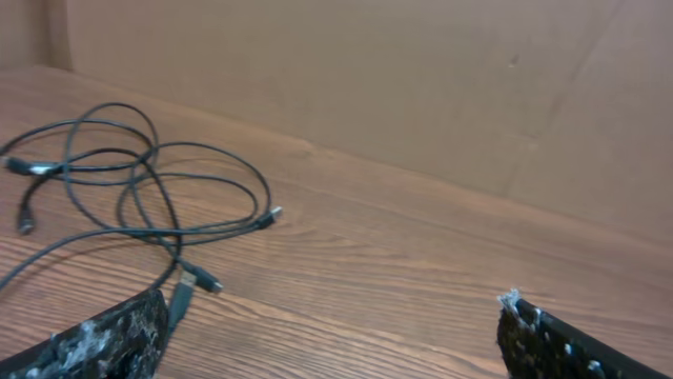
**Question:** Looking at this photo, what's the depth of pixel [211, 55]?
**Answer:** 22.5 inches.

**Question:** How far apart are pixel [459, 313] and pixel [364, 39] in real space, point to point?
**Answer:** 16.6 inches.

**Question:** From where this photo was taken, how far away is pixel [459, 313]?
**Answer:** 13.7 inches.

**Question:** Between pixel [93, 246] and pixel [253, 126], how far is it?
**Answer:** 14.3 inches.

**Question:** hey which is further back, pixel [93, 246] or pixel [514, 122]
**Answer:** Pixel [514, 122].

**Question:** How far back from the lens is pixel [253, 126]?
**Answer:** 24.2 inches.

**Question:** Compute the depth of pixel [428, 122] in camera coordinates.
**Answer:** 23.4 inches.

